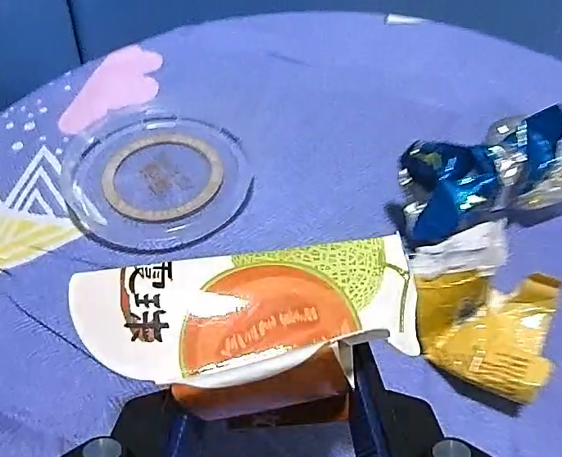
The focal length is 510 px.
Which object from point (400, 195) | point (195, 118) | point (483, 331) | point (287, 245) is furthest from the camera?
point (195, 118)

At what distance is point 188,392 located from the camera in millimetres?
94

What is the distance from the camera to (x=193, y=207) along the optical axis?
0.216 metres

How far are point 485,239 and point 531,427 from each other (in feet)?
0.241

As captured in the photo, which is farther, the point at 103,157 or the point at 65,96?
the point at 65,96

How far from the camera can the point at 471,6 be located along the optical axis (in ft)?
1.841

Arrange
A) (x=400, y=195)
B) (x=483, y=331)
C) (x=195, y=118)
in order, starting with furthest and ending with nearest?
(x=195, y=118) → (x=400, y=195) → (x=483, y=331)

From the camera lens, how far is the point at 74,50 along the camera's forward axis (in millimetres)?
337

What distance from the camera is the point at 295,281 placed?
0.108m

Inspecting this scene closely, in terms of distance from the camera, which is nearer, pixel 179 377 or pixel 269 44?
pixel 179 377

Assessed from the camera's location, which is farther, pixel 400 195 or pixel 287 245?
pixel 400 195

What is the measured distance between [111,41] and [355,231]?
254 millimetres

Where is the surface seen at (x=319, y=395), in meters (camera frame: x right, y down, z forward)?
(0.008, 0.035, 0.103)

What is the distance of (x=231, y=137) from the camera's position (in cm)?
24.8

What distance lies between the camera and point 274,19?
33.0cm

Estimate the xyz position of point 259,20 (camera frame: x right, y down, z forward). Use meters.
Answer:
(-0.015, -0.142, 0.327)

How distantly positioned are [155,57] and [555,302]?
25.6 centimetres

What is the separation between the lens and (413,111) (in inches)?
10.72

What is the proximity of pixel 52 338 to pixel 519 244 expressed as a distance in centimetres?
20.3

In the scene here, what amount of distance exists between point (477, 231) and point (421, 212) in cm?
3.8

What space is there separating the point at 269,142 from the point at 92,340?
165mm

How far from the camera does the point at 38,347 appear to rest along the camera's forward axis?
0.168m

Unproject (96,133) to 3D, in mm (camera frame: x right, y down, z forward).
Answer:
(-94, -49, 244)
